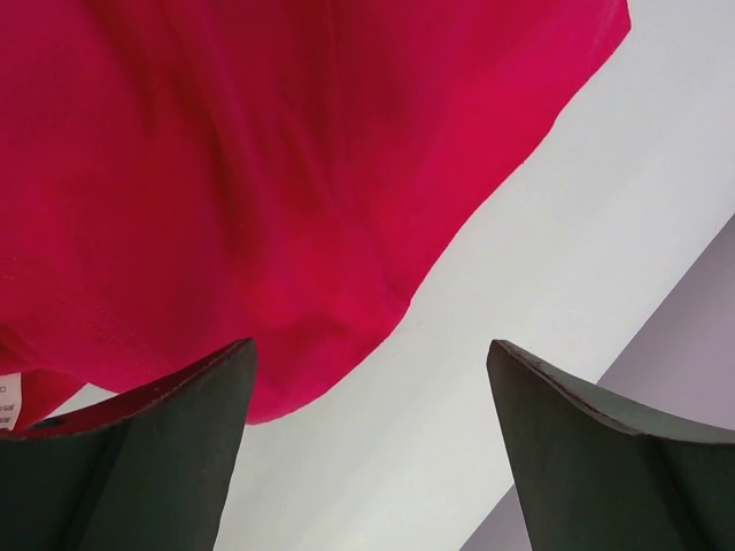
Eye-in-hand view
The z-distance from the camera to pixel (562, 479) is 4 inches.
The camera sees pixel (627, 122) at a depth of 11 inches.
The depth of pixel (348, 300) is 8 inches.
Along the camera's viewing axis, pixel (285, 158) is 7 inches out.
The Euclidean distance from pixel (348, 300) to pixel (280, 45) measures 4 inches.
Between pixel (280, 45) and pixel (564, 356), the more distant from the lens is pixel (564, 356).
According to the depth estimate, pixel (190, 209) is 6 inches from the camera.
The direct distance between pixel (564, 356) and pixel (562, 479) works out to 12 inches.
